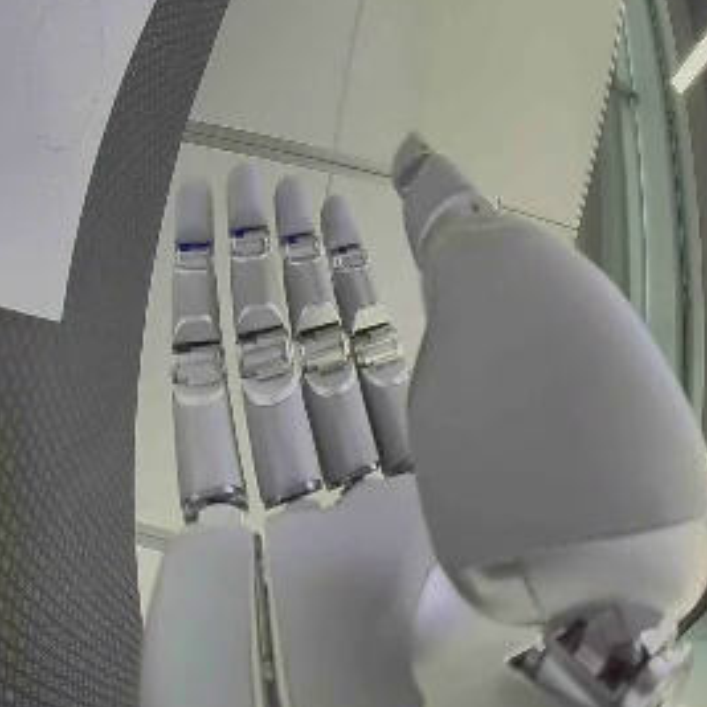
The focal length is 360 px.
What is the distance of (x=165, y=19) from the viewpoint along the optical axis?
213mm

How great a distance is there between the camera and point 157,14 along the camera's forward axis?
0.198 metres

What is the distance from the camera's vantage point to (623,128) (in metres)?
1.571

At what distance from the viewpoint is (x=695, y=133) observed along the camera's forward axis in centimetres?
116.6

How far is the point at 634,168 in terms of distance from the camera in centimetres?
161.0

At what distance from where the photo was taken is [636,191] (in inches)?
63.80
